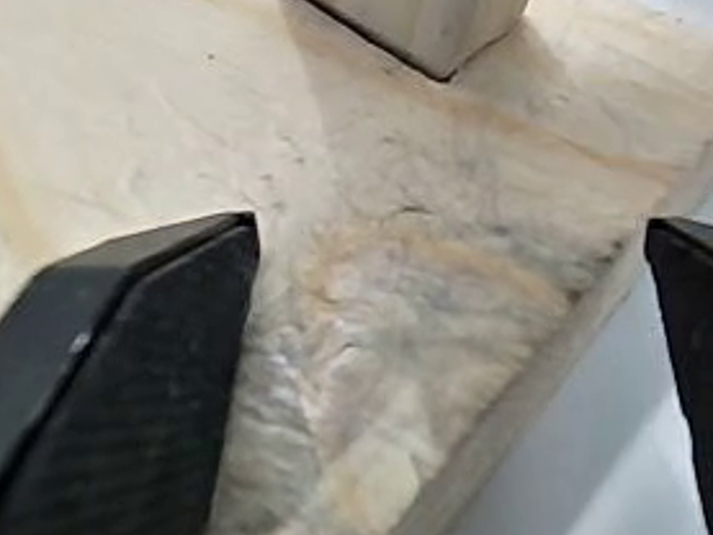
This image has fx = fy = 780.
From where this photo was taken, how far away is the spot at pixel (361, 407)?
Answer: 3.7 in.
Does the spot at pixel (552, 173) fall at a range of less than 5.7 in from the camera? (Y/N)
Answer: Y.
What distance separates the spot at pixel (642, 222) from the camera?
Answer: 4.1 in.
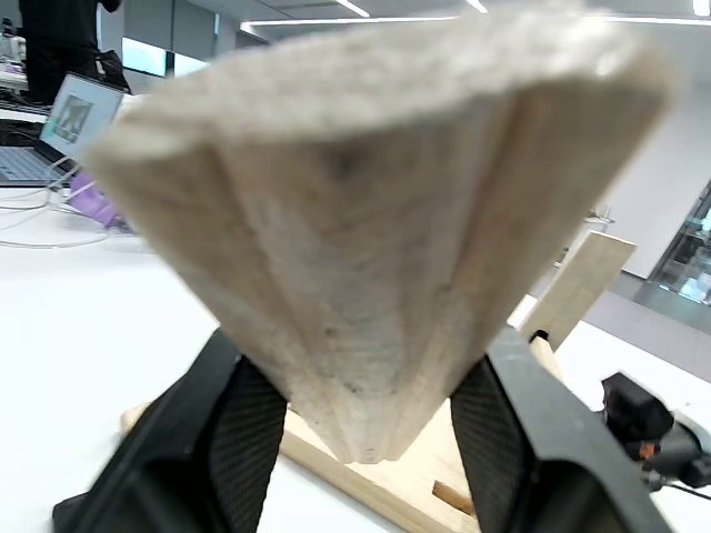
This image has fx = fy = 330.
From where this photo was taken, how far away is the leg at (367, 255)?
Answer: 1.7 in.
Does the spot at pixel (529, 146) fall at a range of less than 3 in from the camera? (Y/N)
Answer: Y.
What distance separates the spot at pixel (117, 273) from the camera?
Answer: 18.7 in.
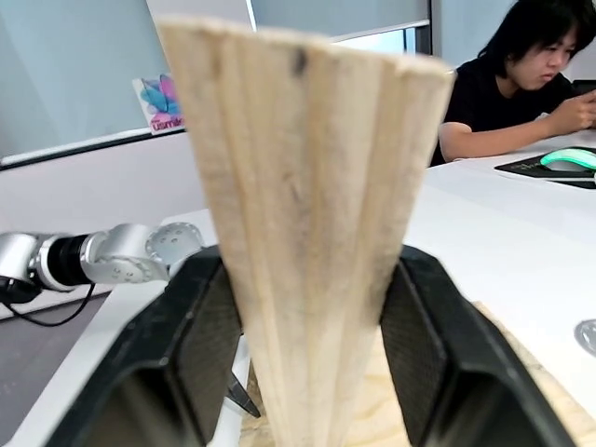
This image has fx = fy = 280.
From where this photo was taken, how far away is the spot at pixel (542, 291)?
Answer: 12.5 in.
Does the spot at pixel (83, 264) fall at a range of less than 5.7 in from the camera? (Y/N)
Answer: N.
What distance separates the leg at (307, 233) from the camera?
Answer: 2.4 in.
